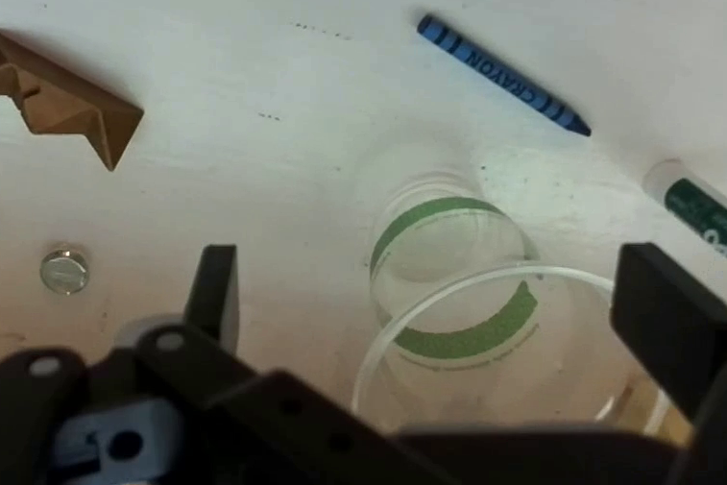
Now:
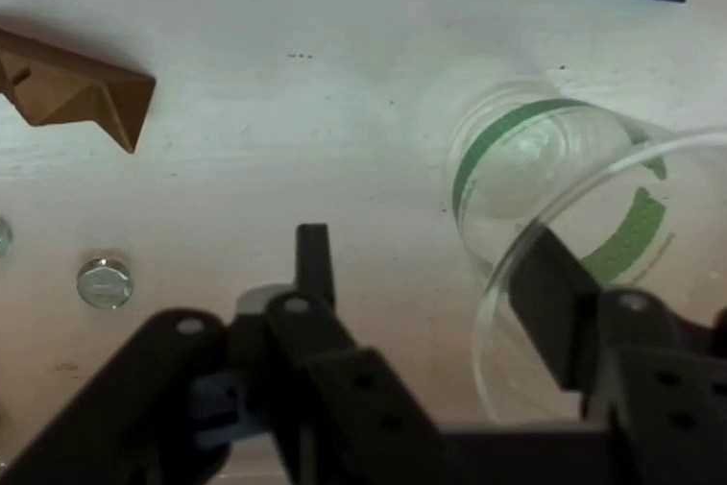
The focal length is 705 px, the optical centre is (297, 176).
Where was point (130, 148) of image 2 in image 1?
[110, 166]
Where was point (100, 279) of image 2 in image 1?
[61, 268]
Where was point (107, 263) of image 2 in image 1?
[70, 255]
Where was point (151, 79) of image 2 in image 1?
[139, 111]
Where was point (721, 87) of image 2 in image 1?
[610, 209]
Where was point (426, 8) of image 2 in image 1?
[380, 99]
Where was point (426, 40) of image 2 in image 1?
[375, 125]
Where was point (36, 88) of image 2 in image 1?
[42, 104]
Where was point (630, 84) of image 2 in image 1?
[536, 192]
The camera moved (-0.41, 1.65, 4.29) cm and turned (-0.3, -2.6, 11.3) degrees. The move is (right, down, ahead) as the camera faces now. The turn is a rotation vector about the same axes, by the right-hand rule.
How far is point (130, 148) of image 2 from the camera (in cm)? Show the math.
Same point in image 1: (110, 166)
Lens distortion: small
With the camera's turn undone = (110, 166) rotated by (0.3, 2.6, -11.3) degrees = (145, 196)
Shift in y = 196 - 148 = 48 px
Pixels from centre = 196 - 176 = 20 px
Depth = (focal length * move down - pixels from centre * move ahead) / shift = (705 * 1.65 - 20 * 4.29) / 48 = (1163.25 - 85.8) / 48 = 1077.45 / 48 = 22.4 cm
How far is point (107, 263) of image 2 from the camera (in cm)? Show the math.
Same point in image 1: (70, 255)
Lens distortion: small
With the camera's turn undone = (70, 255) rotated by (0.3, 2.6, -11.3) degrees = (124, 290)
Shift in y = 290 - 263 = 27 px
Pixels from centre = 290 - 176 = 114 px
Depth = (focal length * move down - pixels from centre * move ahead) / shift = (705 * 1.65 - 114 * 4.29) / 27 = (1163.25 - 489.06) / 27 = 674.19 / 27 = 25.0 cm
